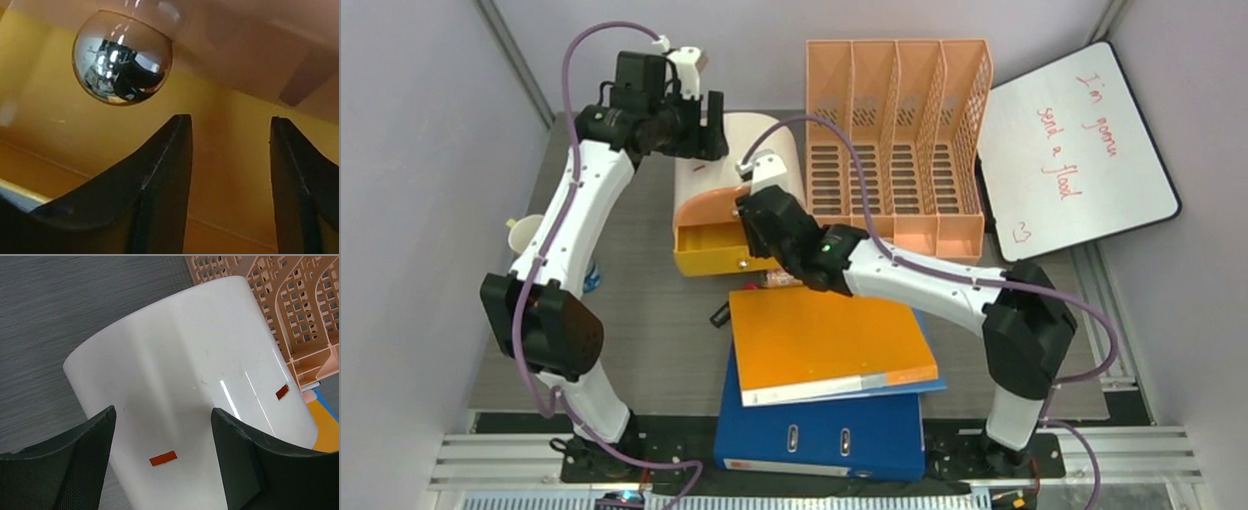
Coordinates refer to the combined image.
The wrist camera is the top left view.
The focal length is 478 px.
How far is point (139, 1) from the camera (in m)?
0.092
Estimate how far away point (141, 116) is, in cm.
21.8
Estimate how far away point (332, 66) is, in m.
0.090
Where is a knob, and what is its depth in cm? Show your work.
Location: (121, 58)
Edges: (75, 39), (163, 83)
Apparent span = sqrt((163 - 75)^2 + (83 - 39)^2) = 98 px
Physical span: about 2.2 cm
Depth = focal length * physical span / apparent span = 478 * 2.2 / 98 = 10.7 cm
